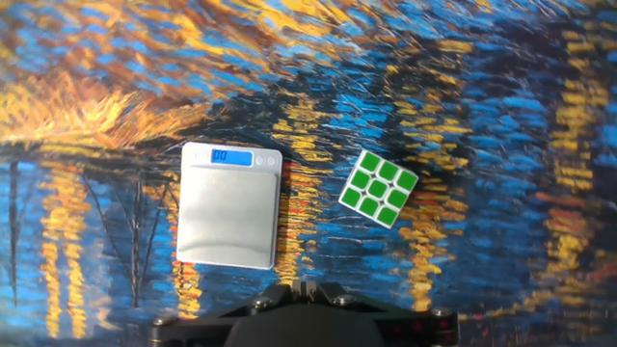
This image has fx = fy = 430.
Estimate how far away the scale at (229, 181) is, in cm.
45.2
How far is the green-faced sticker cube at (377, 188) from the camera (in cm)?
39.5
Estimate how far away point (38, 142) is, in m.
0.480
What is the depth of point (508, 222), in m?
0.443
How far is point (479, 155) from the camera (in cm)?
44.0
